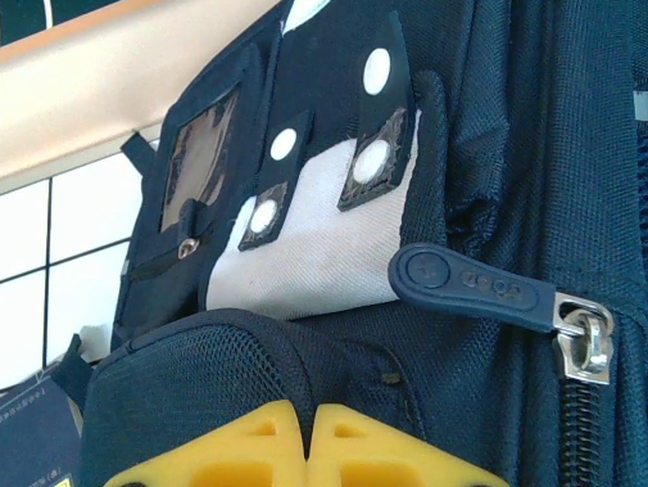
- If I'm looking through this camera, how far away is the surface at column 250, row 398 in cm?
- 9.8 centimetres.
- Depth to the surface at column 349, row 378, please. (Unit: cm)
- 10.9 centimetres.
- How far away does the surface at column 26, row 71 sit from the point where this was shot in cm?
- 41.8 centimetres.
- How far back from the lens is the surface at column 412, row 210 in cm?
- 12.9 centimetres.
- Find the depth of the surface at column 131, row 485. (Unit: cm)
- 6.3 centimetres.
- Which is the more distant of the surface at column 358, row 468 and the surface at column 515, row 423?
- The surface at column 515, row 423.
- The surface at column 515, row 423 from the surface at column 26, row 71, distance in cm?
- 46.8 centimetres.
